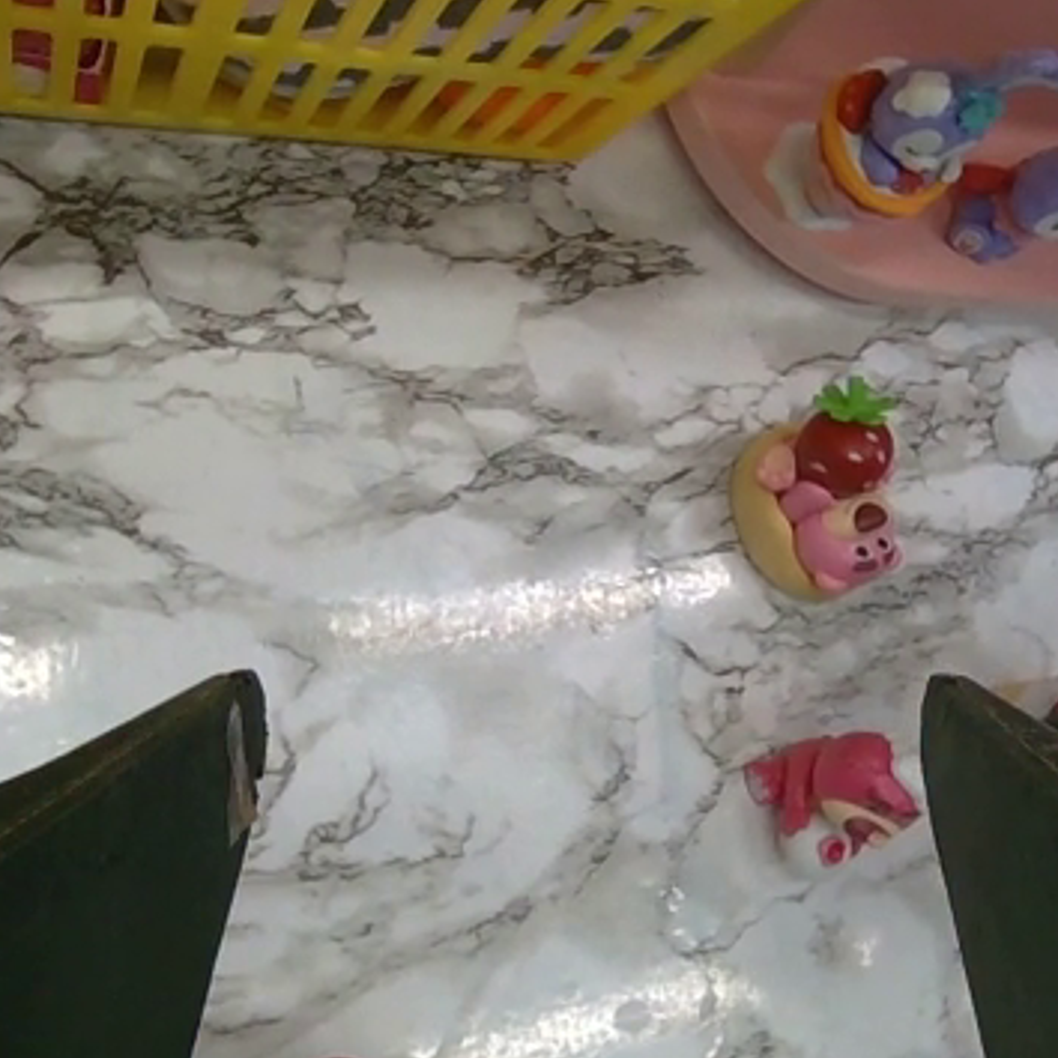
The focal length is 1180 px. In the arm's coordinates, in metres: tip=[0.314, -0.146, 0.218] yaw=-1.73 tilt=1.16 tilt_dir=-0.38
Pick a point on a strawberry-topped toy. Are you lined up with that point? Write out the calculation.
Strawberry-topped toy: at (814, 512)
Spot straight below the gripper: (292, 775)
Offset right in the image ≈ 0.154 m
Offset up in the image ≈ 0.086 m
Image right, in the arm's axes = (cos(yaw), sin(yaw)) = (cos(-1.73), sin(-1.73)) = (-0.159, -0.987)
Image up, in the arm's axes = (-sin(yaw), cos(yaw)) = (0.987, -0.159)
Move = offset right · image right + offset up · image up = 0.154 · (-0.159, -0.987) + 0.086 · (0.987, -0.159) = (0.060, -0.166) m
Goal = tip + move = (0.314, -0.146) + (0.060, -0.166) = (0.374, -0.312) m
Distance to move = √(0.060² + (-0.166)²) = 0.177 m
Lined up (within 0.02 m)? 0.177 ≥ 0.02, so no
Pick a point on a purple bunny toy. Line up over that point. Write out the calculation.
Purple bunny toy: at (933, 109)
Spot straight below the gripper: (292, 775)
Offset right in the image ≈ 0.147 m
Offset up in the image ≈ 0.187 m
Image right, in the arm's axes = (cos(yaw), sin(yaw)) = (cos(-1.73), sin(-1.73)) = (-0.159, -0.987)
Image up, in the arm's axes = (-sin(yaw), cos(yaw)) = (0.987, -0.159)
Move = offset right · image right + offset up · image up = 0.147 · (-0.159, -0.987) + 0.187 · (0.987, -0.159) = (0.161, -0.175) m
Goal = tip + move = (0.314, -0.146) + (0.161, -0.175) = (0.475, -0.321) m
Distance to move = √(0.161² + (-0.175)²) = 0.238 m
Already lined up (within 0.02 m)? 0.238 ≥ 0.02, so no
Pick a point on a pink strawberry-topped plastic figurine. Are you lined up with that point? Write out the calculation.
Pink strawberry-topped plastic figurine: at (832, 787)
Spot straight below the gripper: (292, 775)
Offset right in the image ≈ 0.153 m
Offset up in the image ≈ -0.003 m
Image right, in the arm's axes = (cos(yaw), sin(yaw)) = (cos(-1.73), sin(-1.73)) = (-0.159, -0.987)
Image up, in the arm's axes = (-sin(yaw), cos(yaw)) = (0.987, -0.159)
Move = offset right · image right + offset up · image up = 0.153 · (-0.159, -0.987) + (-0.003) · (0.987, -0.159) = (-0.027, -0.151) m
Goal = tip + move = (0.314, -0.146) + (-0.027, -0.151) = (0.287, -0.297) m
Distance to move = √((-0.027)² + (-0.151)²) = 0.153 m
Lined up (within 0.02 m)? 0.153 ≥ 0.02, so no
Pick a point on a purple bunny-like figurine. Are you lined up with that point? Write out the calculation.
Purple bunny-like figurine: at (1038, 198)
Spot straight below the gripper: (292, 775)
Offset right in the image ≈ 0.221 m
Offset up in the image ≈ 0.194 m
Image right, in the arm's axes = (cos(yaw), sin(yaw)) = (cos(-1.73), sin(-1.73)) = (-0.159, -0.987)
Image up, in the arm's axes = (-sin(yaw), cos(yaw)) = (0.987, -0.159)
Move = offset right · image right + offset up · image up = 0.221 · (-0.159, -0.987) + 0.194 · (0.987, -0.159) = (0.156, -0.249) m
Goal = tip + move = (0.314, -0.146) + (0.156, -0.249) = (0.470, -0.395) m
Distance to move = √(0.156² + (-0.249)²) = 0.294 m
Lined up (within 0.02 m)? 0.294 ≥ 0.02, so no
